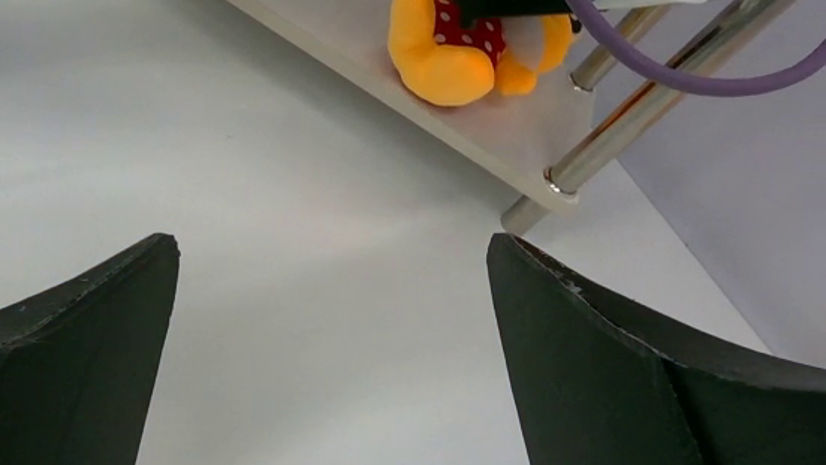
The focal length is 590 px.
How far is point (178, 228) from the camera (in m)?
0.376
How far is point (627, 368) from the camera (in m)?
0.079
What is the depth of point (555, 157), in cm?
48.1
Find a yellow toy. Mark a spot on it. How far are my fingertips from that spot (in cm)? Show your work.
Where the fingertips would meet: at (332, 246), depth ~ 14.9 cm
Yellow toy: at (452, 65), depth ~ 41.6 cm
Ahead = object depth - fingertip depth = 41.6 - 14.9 = 26.7 cm
Right of the fingertips ~ 7.9 cm
Down from the fingertips ~ -9.2 cm
Straight-line distance = sqrt(ahead**2 + right**2 + down**2) = sqrt(26.7**2 + 7.9**2 + (-9.2)**2) = 29.3 cm
